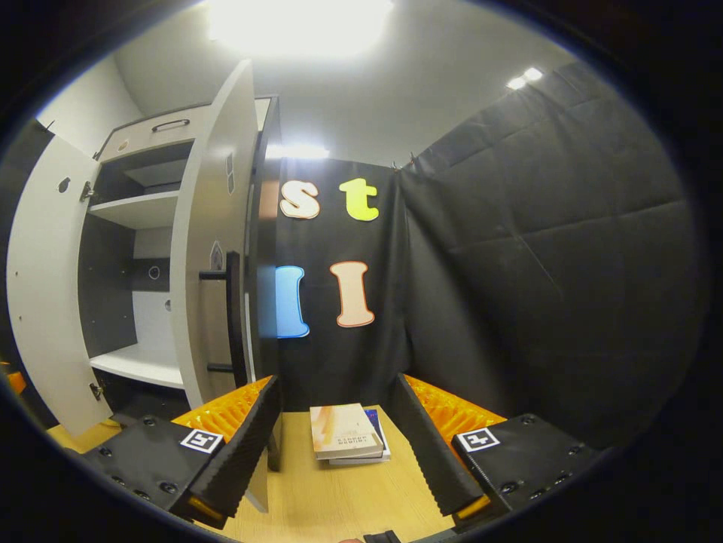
> I want to know how far point (370, 225) is from the camera.
approx. 1178 mm
> i need the depth for point (336, 233)
approx. 1094 mm
> Need depth of point (414, 177) from the camera.
approx. 1150 mm
> Tell me how far it is between point (336, 233) and point (404, 210).
approx. 409 mm
> Depth to point (367, 302), please.
approx. 1077 mm
> Is the gap between the camera and point (382, 385) smaller than 1500 mm? Write 1 for yes and 0 for no.
1
> Q: distance between point (414, 177) and point (382, 385)?
approx. 1191 mm
